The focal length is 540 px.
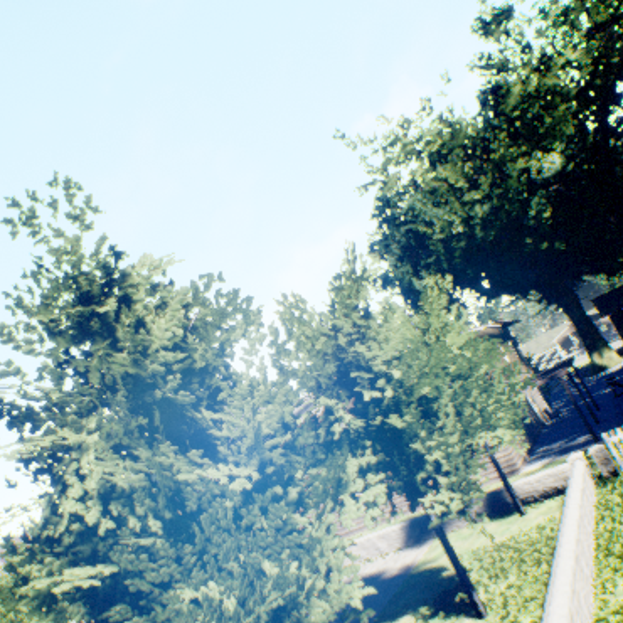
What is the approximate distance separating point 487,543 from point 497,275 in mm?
32367

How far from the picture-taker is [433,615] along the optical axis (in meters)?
12.0

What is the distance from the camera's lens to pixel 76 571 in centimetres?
485

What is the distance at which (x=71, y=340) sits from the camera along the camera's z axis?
5.59 m

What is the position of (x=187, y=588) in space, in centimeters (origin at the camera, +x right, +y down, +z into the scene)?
(-128, 287, 512)

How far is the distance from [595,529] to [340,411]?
23.7 feet

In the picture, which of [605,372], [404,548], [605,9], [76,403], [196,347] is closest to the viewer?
[76,403]

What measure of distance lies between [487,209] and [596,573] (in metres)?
40.2

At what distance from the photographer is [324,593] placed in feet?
17.7

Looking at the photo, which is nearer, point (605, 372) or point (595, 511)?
point (595, 511)

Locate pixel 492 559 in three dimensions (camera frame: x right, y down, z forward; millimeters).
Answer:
(4691, 6591, 14103)

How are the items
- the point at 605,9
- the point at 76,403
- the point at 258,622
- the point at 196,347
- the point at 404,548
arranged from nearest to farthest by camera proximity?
the point at 258,622, the point at 76,403, the point at 196,347, the point at 404,548, the point at 605,9

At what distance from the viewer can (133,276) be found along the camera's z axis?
6.21 metres

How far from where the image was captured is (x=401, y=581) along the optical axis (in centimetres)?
1555

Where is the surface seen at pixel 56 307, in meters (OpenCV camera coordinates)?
(-2.66, -0.03, 5.35)

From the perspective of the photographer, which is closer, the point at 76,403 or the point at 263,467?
the point at 76,403

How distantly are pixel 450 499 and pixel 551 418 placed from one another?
83.1 ft

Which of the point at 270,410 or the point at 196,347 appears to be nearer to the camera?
the point at 270,410

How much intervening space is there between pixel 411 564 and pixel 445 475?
7.33 meters

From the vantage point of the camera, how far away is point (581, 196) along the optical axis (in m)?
49.1

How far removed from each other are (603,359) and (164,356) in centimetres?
5588

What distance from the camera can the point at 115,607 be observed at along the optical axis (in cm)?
549

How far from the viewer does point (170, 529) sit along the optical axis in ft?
18.3
